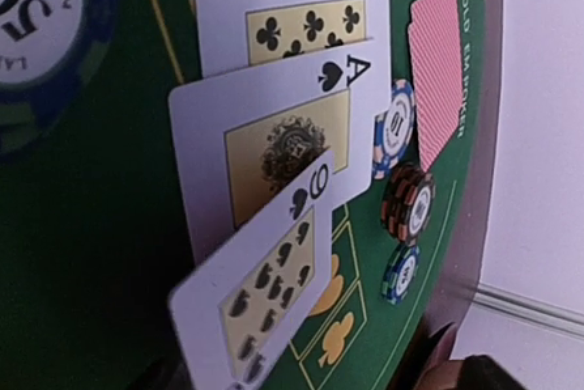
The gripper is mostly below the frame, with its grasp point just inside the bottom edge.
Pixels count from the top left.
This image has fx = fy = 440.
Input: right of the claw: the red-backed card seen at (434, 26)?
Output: yes
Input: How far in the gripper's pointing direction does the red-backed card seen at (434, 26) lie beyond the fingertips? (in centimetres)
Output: approx. 17.3 centimetres
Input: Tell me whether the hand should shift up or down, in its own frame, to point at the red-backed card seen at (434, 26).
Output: up
